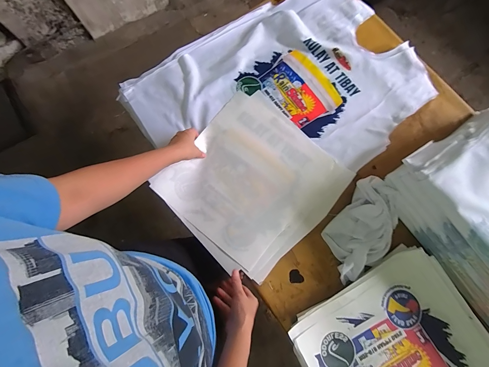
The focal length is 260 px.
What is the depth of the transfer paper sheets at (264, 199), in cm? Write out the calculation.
Edges: (303, 132), (198, 240)
Actual size ≈ 37.0 cm
Size in pixels = √((303 − 198)² + (240 − 132)²) = 151 px
Depth = focal length × actual size ÷ size in pixels = 260 × 37.0 ÷ 151 = 63.7 cm
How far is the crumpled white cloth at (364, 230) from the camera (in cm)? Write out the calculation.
Edges: (394, 189), (338, 269)
Actual size ≈ 22.8 cm
Size in pixels = √((394 − 338)² + (269 − 189)²) = 98 px
Depth = focal length × actual size ÷ size in pixels = 260 × 22.8 ÷ 98 = 60.5 cm
